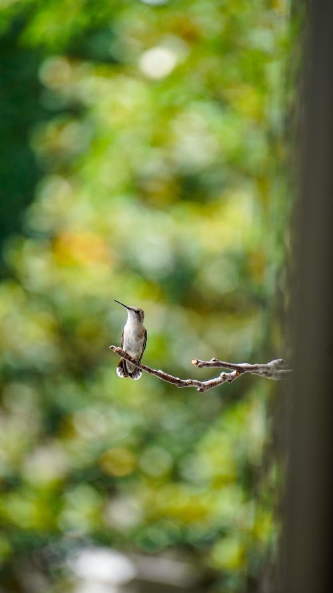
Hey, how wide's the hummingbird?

0.026 meters.

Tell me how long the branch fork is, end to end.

0.173 meters.

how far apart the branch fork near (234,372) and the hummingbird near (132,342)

0.127 meters.

